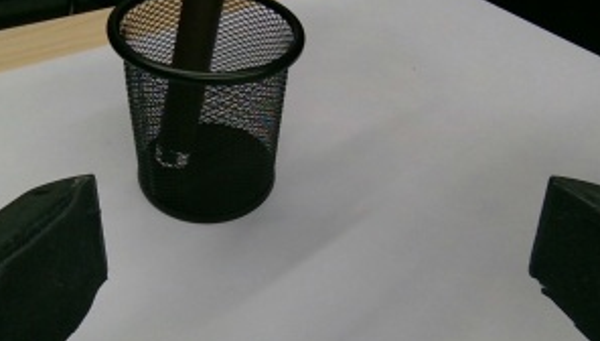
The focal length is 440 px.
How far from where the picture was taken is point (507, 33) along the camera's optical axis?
0.491 m

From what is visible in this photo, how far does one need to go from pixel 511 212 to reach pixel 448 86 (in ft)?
0.473

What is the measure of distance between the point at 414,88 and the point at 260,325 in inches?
9.99

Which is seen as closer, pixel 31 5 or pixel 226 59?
pixel 226 59

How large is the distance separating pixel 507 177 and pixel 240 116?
0.211 m

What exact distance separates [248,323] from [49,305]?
15.3cm

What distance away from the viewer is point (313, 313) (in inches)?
8.58

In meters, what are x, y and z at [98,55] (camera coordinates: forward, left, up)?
(0.349, 0.160, 0.091)

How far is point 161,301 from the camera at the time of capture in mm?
210

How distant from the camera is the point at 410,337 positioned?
217 millimetres

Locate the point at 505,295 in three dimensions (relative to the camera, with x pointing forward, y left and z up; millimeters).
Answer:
(244, -114, -70)

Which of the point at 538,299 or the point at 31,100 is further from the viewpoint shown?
the point at 31,100

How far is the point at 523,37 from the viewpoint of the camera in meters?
0.492

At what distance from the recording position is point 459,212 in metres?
0.284

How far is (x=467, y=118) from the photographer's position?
1.189 ft

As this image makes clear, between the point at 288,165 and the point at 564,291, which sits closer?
the point at 564,291

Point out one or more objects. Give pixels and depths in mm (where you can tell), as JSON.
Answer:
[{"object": "utensil", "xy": [191, 70], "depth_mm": 180}, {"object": "mesh cup", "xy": [205, 100]}]

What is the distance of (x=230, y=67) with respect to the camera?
26.3 centimetres
